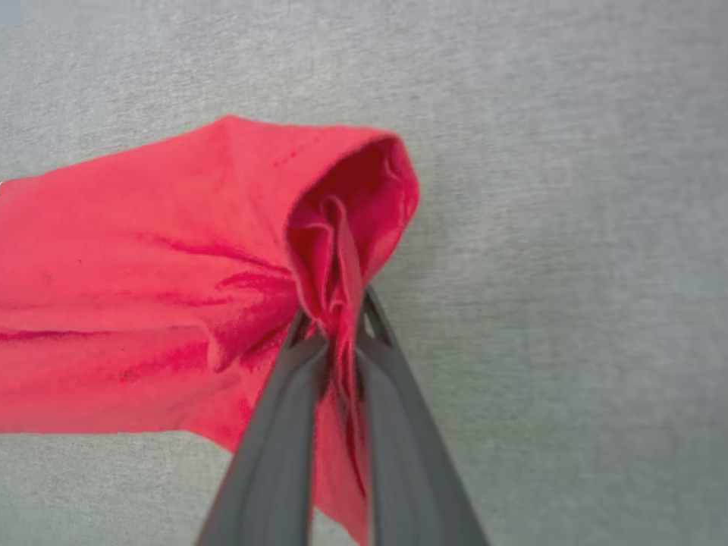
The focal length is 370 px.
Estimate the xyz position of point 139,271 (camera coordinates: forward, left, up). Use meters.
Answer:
(0.165, 0.106, 0.001)

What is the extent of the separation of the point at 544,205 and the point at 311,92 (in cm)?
11.4

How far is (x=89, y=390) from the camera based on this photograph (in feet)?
0.57

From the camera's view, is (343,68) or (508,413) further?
(343,68)

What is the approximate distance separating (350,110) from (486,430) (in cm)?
14.6

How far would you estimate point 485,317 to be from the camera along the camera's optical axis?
15.0cm

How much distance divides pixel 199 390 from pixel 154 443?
42mm

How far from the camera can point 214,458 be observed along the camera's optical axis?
167 millimetres

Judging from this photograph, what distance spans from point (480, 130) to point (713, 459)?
0.484 feet

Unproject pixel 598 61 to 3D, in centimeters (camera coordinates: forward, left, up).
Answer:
(15.4, -9.6, 8.6)

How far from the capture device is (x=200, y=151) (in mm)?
159

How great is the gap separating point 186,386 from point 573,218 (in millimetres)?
179

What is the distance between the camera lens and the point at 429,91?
163 millimetres

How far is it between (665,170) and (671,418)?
0.09m

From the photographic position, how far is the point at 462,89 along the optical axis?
0.527 ft

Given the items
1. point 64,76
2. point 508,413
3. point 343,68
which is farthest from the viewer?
point 64,76

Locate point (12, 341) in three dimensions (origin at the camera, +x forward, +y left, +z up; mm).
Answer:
(185, 194, -38)

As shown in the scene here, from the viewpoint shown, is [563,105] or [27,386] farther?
[27,386]

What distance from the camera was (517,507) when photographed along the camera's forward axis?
0.14 metres

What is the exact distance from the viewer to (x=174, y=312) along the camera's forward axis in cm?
15.7

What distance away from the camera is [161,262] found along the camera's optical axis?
16.2 centimetres

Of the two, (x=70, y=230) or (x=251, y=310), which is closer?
(x=251, y=310)

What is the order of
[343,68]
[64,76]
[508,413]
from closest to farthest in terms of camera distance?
[508,413]
[343,68]
[64,76]
